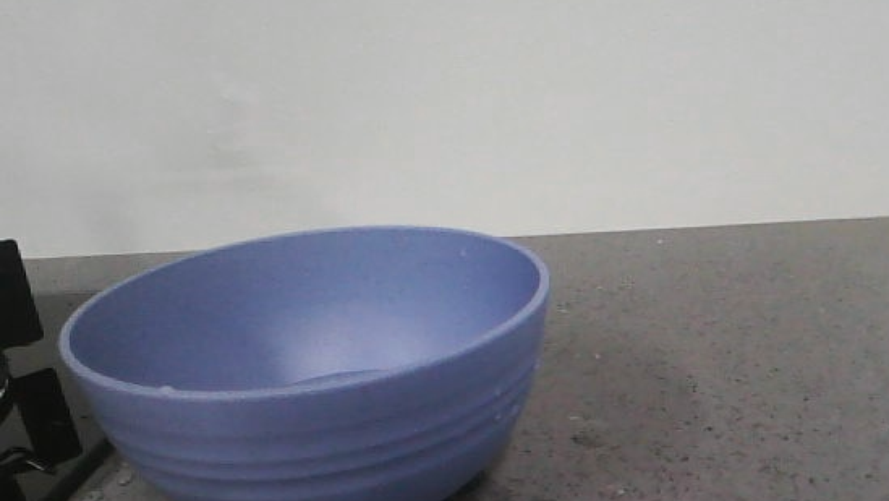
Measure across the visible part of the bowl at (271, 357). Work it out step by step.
True size ≈ 12.0 cm
Edges: (92, 407), (537, 363)
Apparent size = √((537 - 92)² + (407 - 363)²) = 447 px
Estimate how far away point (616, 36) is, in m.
0.531
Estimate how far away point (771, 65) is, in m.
0.541
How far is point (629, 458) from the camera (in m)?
0.288
